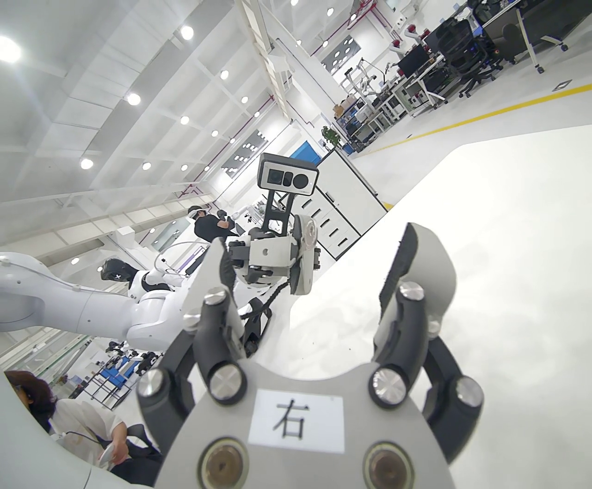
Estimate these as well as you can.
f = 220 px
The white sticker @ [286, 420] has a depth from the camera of 2 in.
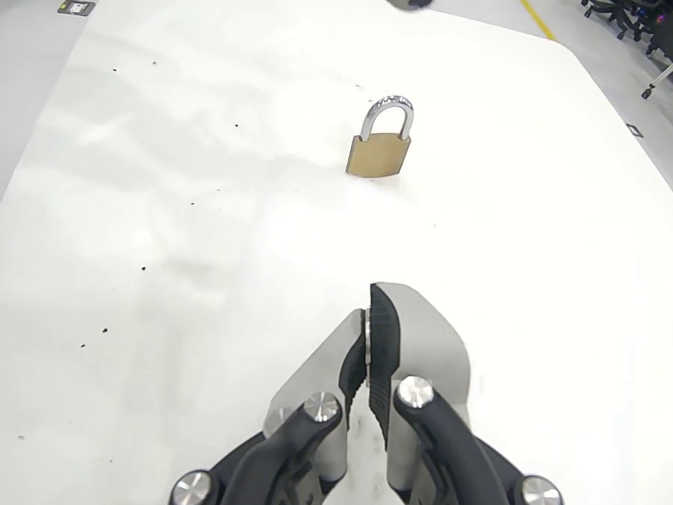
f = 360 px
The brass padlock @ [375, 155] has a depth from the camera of 10 in.
